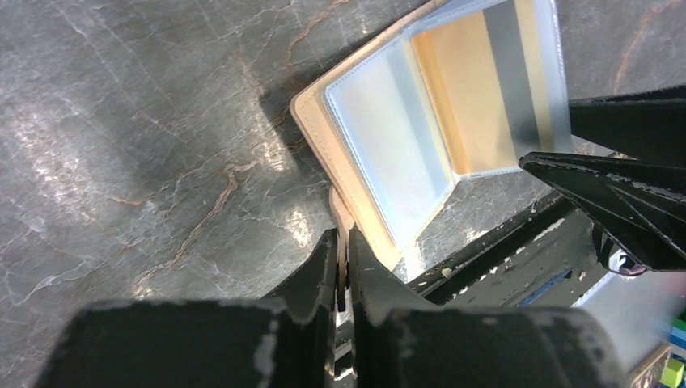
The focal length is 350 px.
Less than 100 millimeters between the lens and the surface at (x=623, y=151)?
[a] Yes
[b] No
b
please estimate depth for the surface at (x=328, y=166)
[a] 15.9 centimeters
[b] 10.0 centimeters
a
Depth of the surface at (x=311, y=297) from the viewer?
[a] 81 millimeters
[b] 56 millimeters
a
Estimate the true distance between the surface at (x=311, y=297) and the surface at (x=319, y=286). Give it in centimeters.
0.7 centimeters.
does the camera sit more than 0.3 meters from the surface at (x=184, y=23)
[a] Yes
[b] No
b
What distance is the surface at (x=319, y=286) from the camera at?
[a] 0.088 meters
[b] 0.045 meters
a
